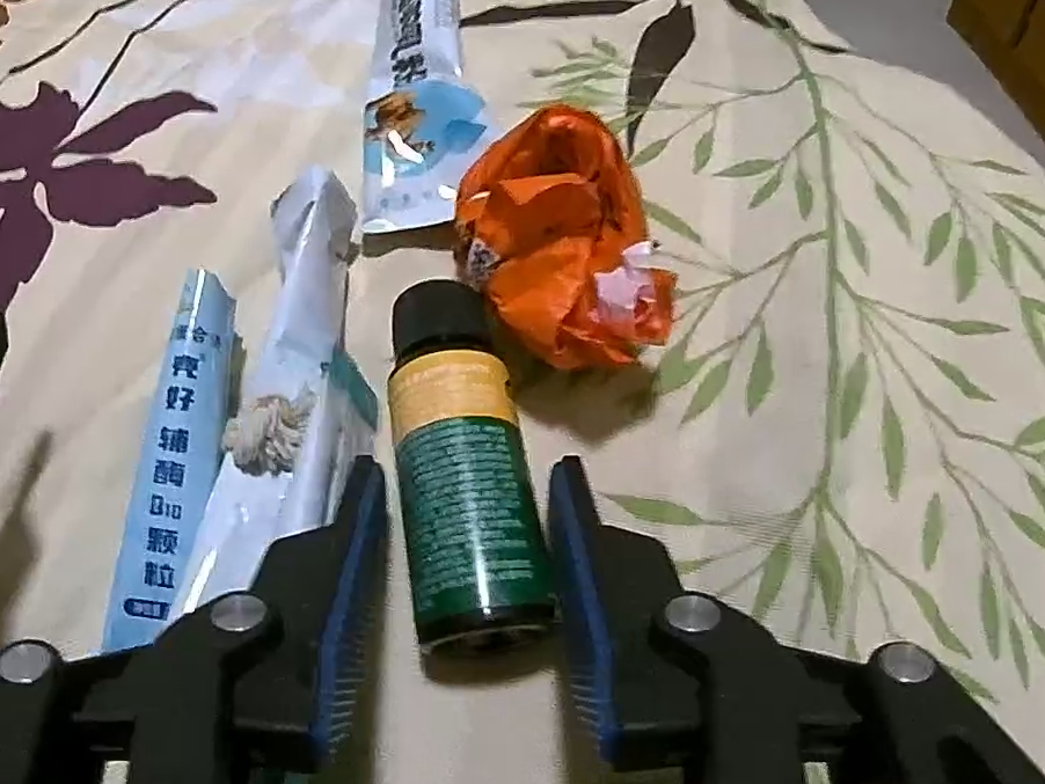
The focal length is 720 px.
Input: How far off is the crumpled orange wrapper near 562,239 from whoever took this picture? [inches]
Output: around 5.4 in
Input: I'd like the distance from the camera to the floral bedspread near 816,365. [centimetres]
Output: around 14.6 cm
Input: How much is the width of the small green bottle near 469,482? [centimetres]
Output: around 2.2 cm
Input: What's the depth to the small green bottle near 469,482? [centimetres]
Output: around 11.3 cm
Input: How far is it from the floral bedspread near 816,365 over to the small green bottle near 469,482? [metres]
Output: around 0.085 m
